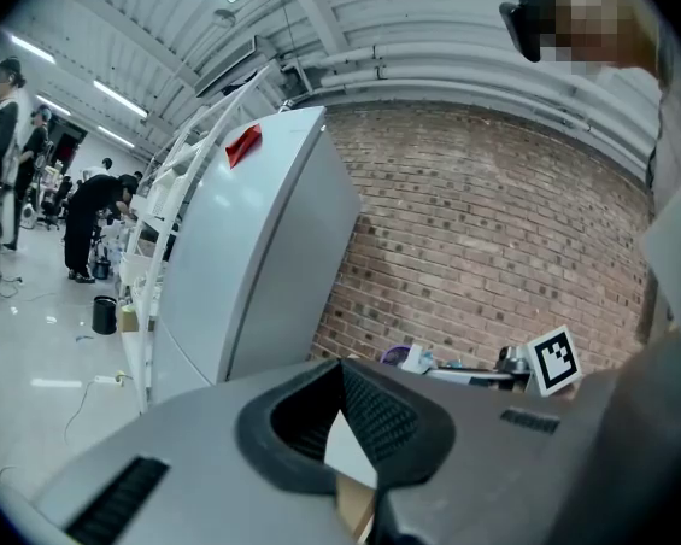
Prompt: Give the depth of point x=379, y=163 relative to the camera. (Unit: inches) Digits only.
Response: 39.3

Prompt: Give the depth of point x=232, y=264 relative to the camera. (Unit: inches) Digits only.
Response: 16.2

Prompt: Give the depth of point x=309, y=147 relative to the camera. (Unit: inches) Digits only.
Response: 17.5

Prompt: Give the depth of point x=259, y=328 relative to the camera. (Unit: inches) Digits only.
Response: 19.7

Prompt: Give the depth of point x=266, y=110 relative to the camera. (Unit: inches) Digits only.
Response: 32.1

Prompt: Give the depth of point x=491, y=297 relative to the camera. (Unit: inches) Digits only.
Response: 26.8

